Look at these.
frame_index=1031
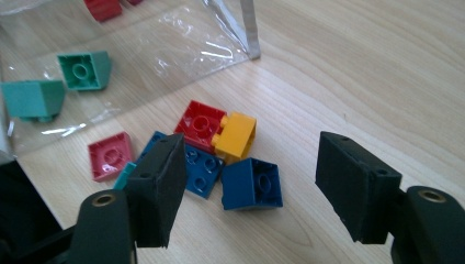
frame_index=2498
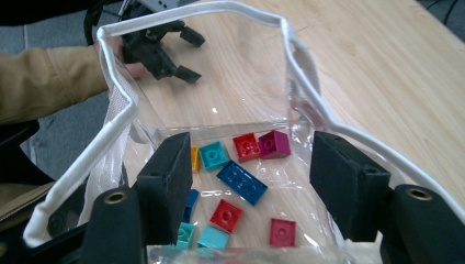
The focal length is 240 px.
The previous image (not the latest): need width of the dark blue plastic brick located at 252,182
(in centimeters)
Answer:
4.0
